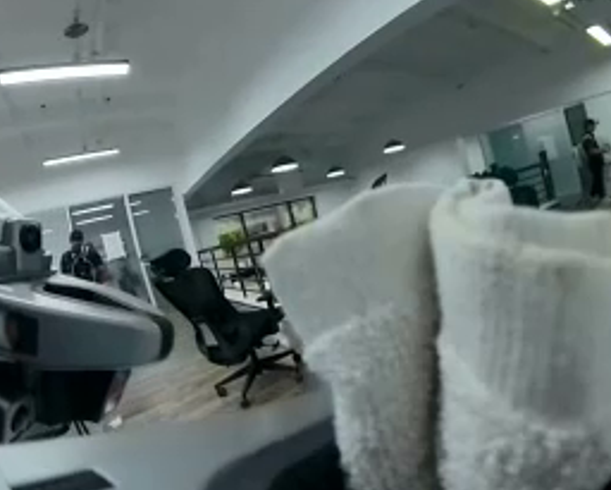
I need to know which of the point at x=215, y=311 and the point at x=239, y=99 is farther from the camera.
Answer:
The point at x=239, y=99
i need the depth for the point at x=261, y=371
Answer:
2.72 meters
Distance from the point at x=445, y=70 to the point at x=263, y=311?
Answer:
4.38 meters
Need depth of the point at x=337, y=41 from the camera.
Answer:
2.51 meters
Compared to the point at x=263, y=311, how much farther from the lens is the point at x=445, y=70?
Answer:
2.18 meters
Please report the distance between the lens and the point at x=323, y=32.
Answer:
2.64 meters
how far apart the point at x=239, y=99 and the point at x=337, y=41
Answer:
2.06 meters
